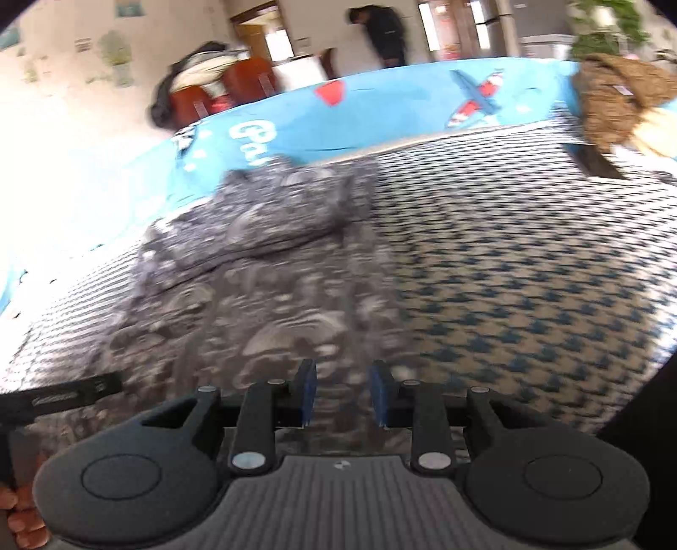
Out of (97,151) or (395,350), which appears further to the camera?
(97,151)

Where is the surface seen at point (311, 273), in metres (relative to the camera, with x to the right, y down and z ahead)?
(-0.025, -0.018, 0.262)

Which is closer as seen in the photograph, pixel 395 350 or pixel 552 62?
pixel 395 350

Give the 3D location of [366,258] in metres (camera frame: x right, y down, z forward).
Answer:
(0.022, -0.032, 0.279)

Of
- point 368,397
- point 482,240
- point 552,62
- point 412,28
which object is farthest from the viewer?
point 412,28

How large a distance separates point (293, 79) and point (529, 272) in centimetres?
204.2

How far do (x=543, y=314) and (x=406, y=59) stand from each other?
4029mm

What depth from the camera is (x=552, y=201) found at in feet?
0.965

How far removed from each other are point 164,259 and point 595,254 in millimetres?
495

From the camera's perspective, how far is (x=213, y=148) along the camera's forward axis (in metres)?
0.563

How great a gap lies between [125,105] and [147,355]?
190.1cm

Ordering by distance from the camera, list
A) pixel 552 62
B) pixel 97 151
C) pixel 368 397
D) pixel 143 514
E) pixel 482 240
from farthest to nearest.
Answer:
pixel 97 151 → pixel 552 62 → pixel 482 240 → pixel 368 397 → pixel 143 514

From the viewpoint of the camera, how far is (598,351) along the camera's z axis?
169 millimetres

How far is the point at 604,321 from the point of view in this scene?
177mm

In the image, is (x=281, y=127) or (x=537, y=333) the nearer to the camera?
(x=537, y=333)

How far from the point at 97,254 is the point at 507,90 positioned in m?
1.028

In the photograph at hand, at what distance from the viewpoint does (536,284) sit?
0.217 m

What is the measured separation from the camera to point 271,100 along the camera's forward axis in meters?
0.536

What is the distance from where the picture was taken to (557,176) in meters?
0.331

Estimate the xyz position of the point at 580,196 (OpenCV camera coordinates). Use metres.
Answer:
(0.288, -0.118, 0.285)

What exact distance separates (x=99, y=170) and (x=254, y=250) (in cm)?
153.8

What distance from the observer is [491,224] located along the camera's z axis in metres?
0.294

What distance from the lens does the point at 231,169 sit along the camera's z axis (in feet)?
1.721
